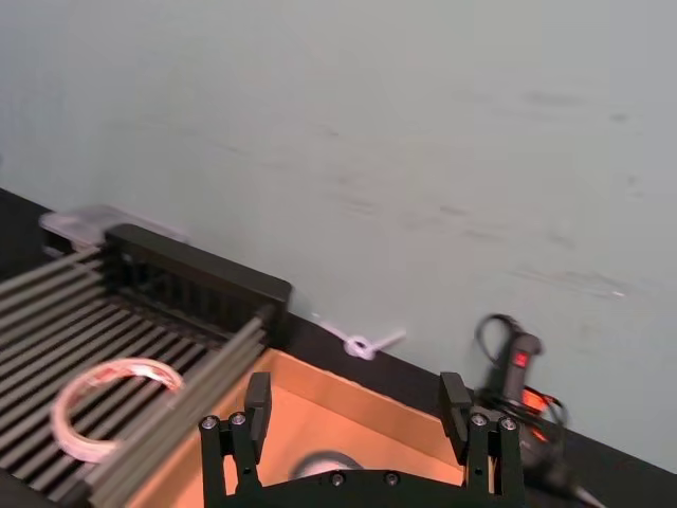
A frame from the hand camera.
Let me check the distance from the surface at column 52, row 239 to the surface at column 396, row 391. 45.5 centimeters or so.
what depth is the surface at column 622, row 363 at Roughly 35.4 centimeters.
What's the distance from my viewpoint to the surface at column 222, row 82? Estimated at 43.6 centimeters.
How far does the camera sit from the surface at column 396, row 391? It's about 41.5 centimeters away.
Taking the surface at column 463, row 210 as the reference, how far behind it is the surface at column 52, row 239 in depth? Depth difference is 14.7 centimeters.
Between the surface at column 56, row 107 and the surface at column 463, row 210, how far is it? Approximately 56.7 centimeters.
